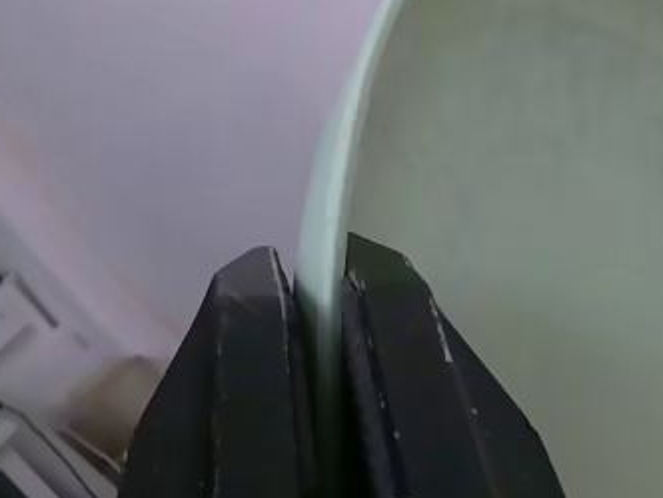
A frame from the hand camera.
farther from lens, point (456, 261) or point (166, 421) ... point (456, 261)
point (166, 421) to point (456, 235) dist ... 7.5cm
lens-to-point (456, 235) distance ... 13.1cm
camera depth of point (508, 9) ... 14.7cm
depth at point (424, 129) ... 12.8cm
